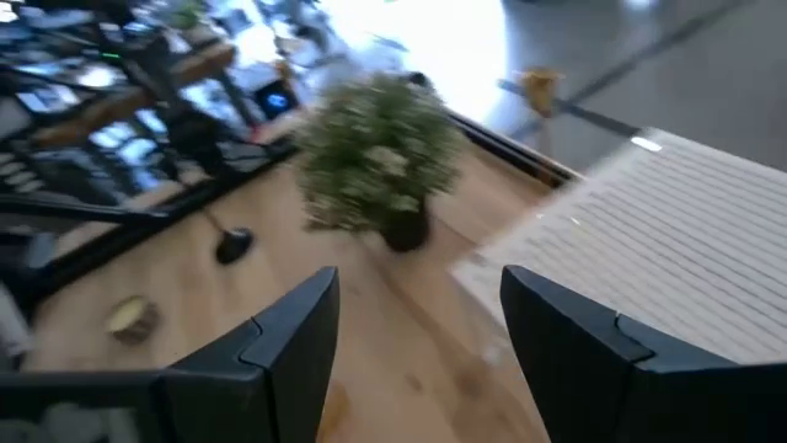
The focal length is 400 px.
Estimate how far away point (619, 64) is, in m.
2.238
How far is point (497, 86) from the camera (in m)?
2.470
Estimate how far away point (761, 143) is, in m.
1.547
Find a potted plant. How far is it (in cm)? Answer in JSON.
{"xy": [378, 140], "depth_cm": 36.7}
